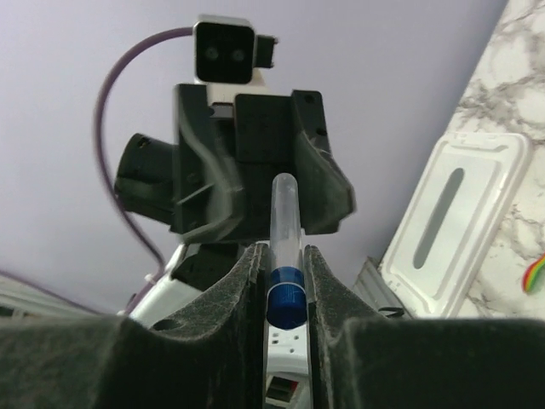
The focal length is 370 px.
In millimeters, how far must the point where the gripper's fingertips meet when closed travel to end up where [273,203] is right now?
42

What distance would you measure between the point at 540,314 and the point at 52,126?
790mm

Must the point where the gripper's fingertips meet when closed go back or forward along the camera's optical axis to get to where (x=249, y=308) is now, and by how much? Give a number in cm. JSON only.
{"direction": "back", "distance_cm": 5.8}

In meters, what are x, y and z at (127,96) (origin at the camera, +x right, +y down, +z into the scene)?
(-0.257, -0.191, 0.676)

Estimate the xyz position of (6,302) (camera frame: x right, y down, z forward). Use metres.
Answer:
(-0.535, 0.199, 0.781)

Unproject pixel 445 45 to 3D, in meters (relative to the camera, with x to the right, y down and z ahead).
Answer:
(0.323, -0.296, 0.664)

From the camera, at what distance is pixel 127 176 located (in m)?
0.304

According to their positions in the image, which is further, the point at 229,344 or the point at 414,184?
the point at 414,184

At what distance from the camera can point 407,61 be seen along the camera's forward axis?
0.671 meters

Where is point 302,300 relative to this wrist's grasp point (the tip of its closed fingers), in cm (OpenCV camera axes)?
(0.3, 1.1, -3.3)

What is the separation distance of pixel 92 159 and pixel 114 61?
182 mm

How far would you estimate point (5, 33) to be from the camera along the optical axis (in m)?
0.642

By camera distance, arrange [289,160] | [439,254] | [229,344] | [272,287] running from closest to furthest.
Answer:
[229,344], [272,287], [289,160], [439,254]

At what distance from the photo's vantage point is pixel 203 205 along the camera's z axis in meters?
0.218

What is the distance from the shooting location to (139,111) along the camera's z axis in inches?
26.90

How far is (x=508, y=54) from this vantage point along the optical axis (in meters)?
0.551

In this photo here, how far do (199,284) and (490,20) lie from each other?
2.280 ft

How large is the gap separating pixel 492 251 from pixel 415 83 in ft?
1.219

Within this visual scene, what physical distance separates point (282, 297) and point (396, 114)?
0.658 m

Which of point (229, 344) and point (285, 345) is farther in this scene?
point (285, 345)

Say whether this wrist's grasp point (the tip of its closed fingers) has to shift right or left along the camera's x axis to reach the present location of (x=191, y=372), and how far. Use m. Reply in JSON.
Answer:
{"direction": "left", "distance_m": 0.017}

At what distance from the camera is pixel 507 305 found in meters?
0.399

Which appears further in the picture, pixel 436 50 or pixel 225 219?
pixel 436 50

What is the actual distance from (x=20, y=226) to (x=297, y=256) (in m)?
0.791

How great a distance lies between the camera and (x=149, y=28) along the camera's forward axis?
64.5 cm

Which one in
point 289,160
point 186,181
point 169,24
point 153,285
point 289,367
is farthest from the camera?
point 169,24

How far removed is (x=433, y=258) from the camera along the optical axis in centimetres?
54.1
